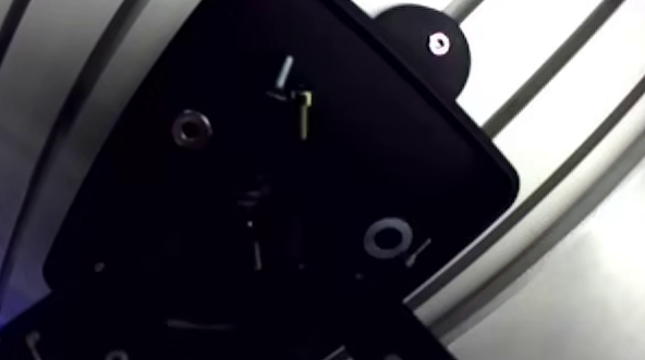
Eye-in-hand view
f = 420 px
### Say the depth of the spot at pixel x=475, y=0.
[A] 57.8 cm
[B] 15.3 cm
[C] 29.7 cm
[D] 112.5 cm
B

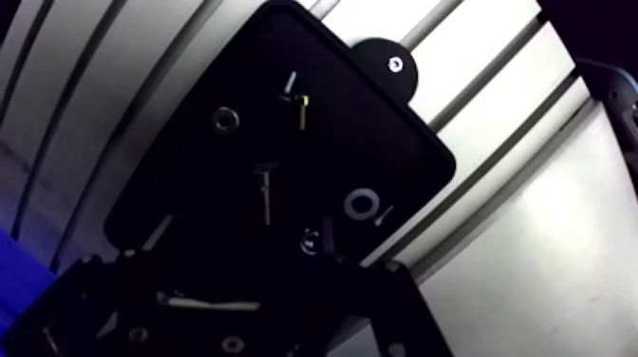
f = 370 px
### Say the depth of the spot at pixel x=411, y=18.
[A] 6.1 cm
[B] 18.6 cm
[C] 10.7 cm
B

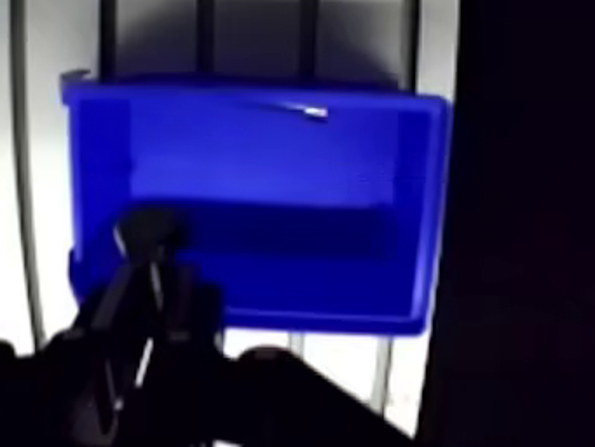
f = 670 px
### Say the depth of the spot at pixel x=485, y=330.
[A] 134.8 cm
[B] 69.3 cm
A

